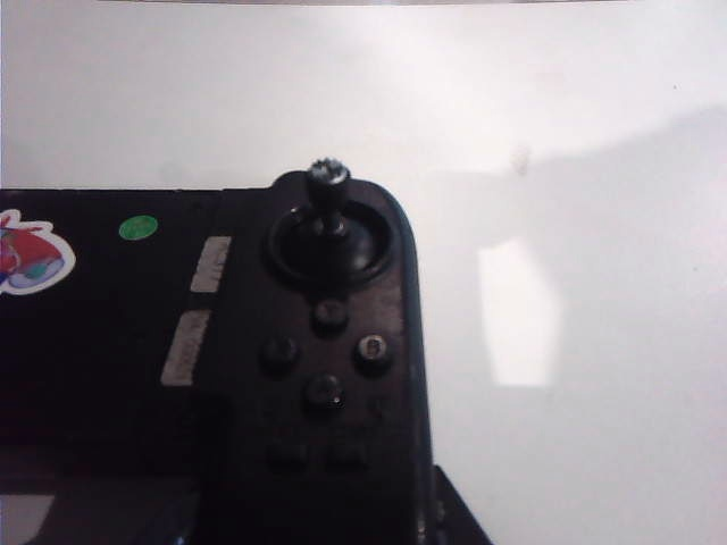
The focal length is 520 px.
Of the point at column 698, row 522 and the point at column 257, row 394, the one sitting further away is the point at column 698, row 522.
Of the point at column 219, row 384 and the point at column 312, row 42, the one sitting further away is the point at column 312, row 42.
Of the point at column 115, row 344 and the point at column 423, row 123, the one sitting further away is the point at column 423, row 123.
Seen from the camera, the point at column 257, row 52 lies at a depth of 0.227 metres.
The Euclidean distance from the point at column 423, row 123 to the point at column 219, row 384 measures 0.143 metres.
